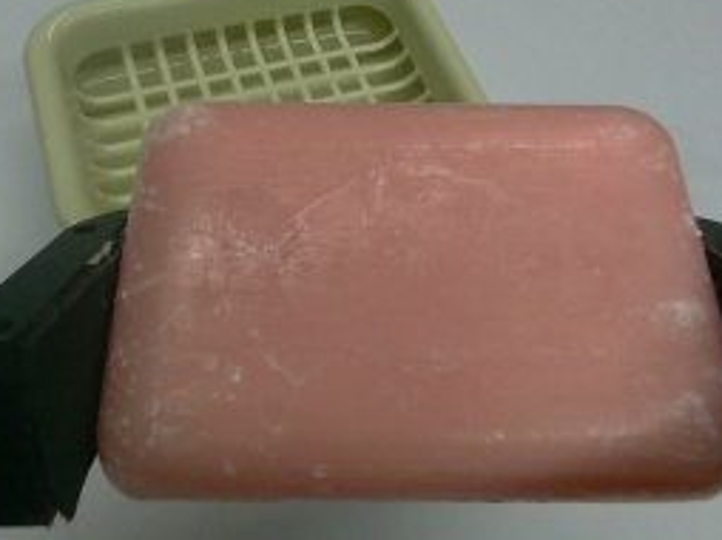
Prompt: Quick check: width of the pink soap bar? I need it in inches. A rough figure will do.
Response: 2

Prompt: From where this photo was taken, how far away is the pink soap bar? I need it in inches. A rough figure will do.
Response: 3

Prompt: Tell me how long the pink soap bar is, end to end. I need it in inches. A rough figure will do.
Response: 3

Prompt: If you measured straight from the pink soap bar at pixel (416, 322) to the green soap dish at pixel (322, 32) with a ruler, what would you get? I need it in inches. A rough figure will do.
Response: 6

